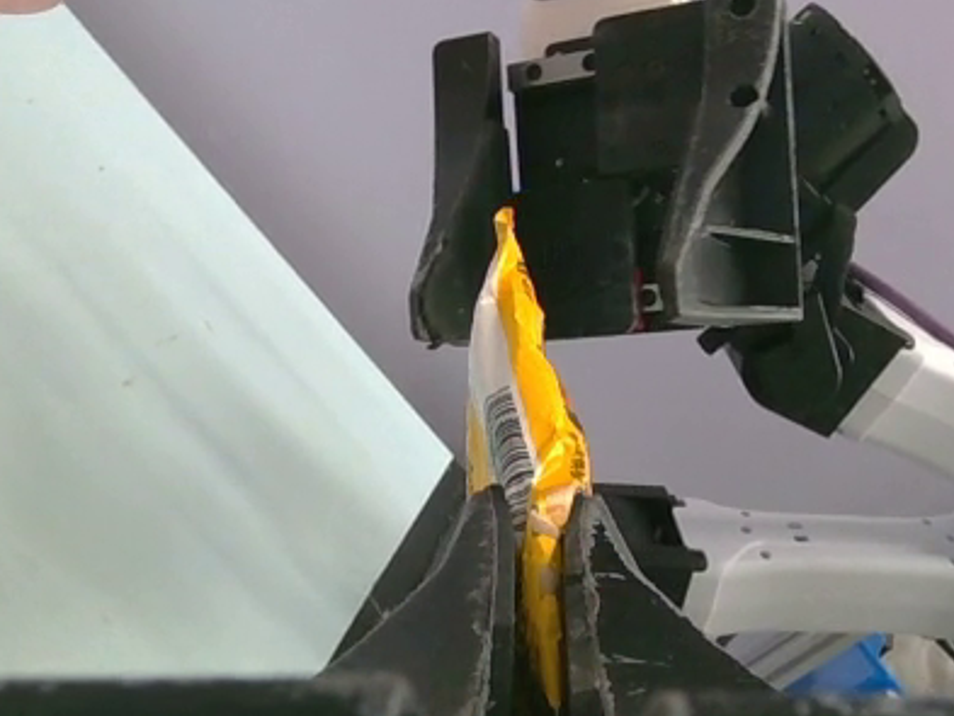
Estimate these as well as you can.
**The gripper tips — how far from the yellow bag seen at (535, 452), in inches?**
roughly 0.5 inches

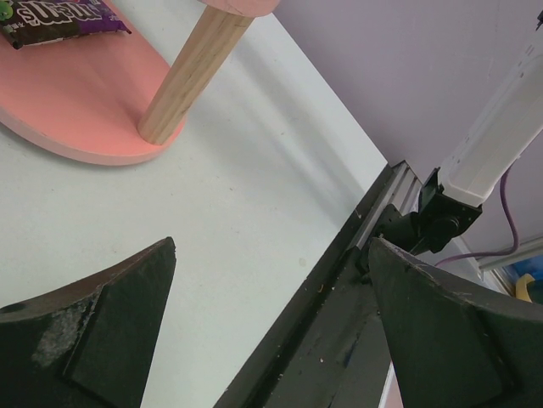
**The gripper tips — how far from the pale wooden post seen at (191, 72), in inches?**
roughly 6.4 inches

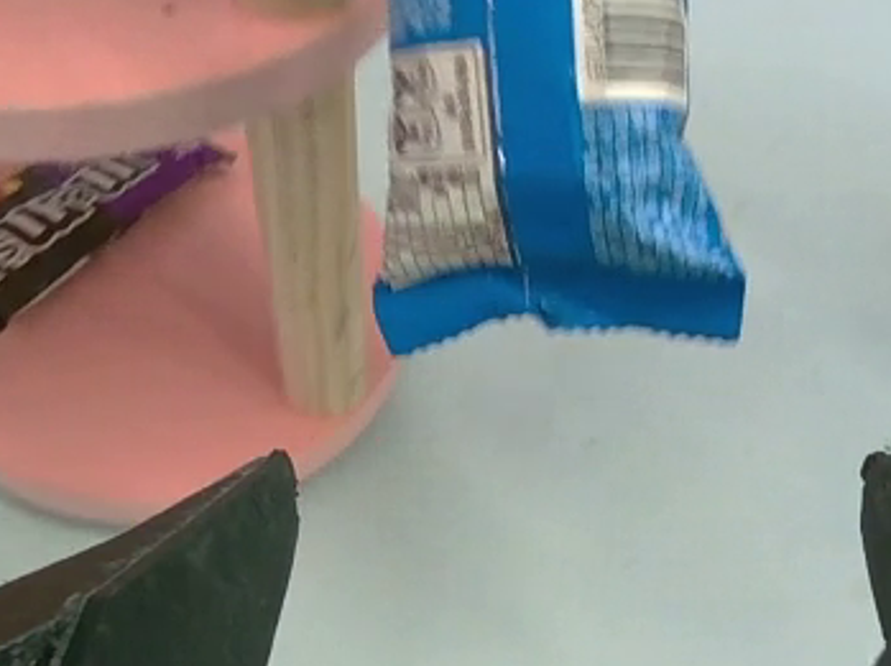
**The gripper tips — how far from the pale wooden post seen at (312, 241), in inches?**
roughly 6.7 inches

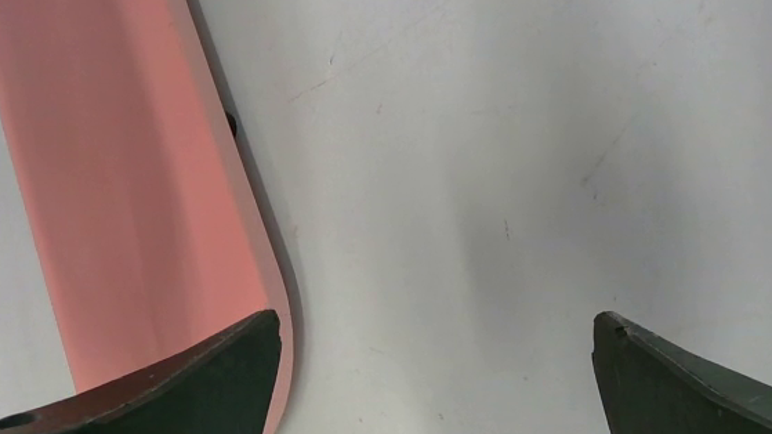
**The gripper tips — how far from the shelf board seen at (129, 176), in inches?**
roughly 9.7 inches

